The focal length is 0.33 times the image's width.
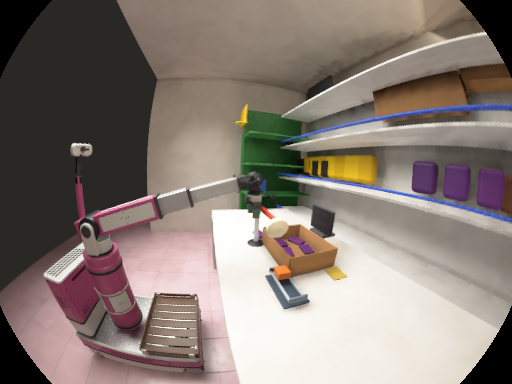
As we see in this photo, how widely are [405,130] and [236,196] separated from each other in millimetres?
2681

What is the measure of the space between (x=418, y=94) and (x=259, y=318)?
161.1cm

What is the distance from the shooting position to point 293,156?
2570mm

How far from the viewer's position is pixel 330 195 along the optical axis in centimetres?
202.0

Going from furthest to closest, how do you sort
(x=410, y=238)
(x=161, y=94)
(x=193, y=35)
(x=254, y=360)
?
(x=161, y=94) → (x=193, y=35) → (x=410, y=238) → (x=254, y=360)

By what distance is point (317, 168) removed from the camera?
2.00 metres

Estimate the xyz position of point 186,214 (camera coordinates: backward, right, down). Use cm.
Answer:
(-281.4, -123.7, 40.0)

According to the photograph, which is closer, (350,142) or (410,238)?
(410,238)

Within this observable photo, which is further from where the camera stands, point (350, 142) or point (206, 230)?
point (206, 230)

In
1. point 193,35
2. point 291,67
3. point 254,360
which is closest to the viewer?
point 254,360

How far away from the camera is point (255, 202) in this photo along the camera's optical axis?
83.8cm

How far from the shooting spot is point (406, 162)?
988mm

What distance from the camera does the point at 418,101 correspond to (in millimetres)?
669

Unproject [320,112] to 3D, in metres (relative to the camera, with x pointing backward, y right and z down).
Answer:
(-1.916, 0.837, -1.032)

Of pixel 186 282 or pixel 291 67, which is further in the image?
pixel 291 67

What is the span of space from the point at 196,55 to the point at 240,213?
2.30 m

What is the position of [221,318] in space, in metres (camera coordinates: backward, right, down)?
(-1.095, -0.283, 1.038)

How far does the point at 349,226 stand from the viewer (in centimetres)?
167.0

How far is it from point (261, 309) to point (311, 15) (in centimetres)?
231.3

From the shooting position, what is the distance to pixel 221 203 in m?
2.96

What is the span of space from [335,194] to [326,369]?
1.92 m

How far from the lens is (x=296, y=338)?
0.36 meters

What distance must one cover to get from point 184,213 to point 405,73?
3.40m
